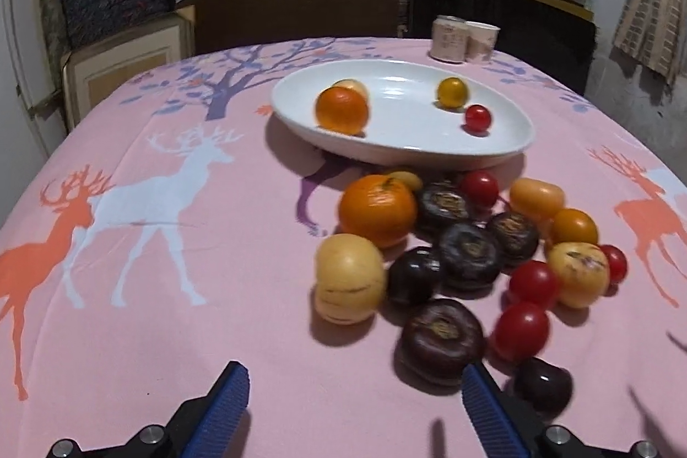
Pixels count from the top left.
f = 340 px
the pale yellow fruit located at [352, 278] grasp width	31 millimetres
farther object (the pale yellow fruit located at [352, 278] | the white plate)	The white plate
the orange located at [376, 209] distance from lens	183 millimetres
